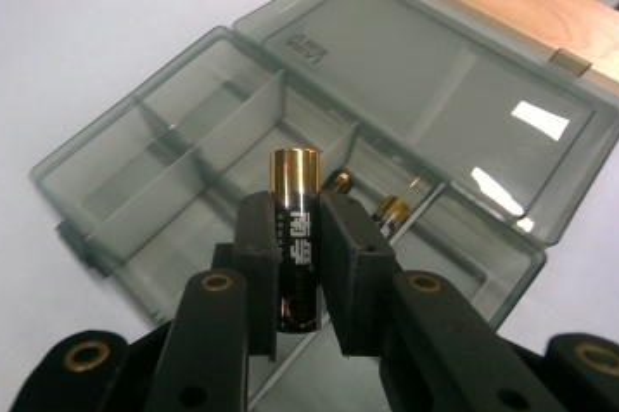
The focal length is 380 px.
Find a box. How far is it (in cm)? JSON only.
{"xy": [464, 128], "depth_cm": 21.7}
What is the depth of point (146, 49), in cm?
26.1
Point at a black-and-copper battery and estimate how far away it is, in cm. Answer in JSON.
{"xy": [294, 161], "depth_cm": 9.1}
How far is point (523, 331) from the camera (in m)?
0.179
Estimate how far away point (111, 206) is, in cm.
21.4
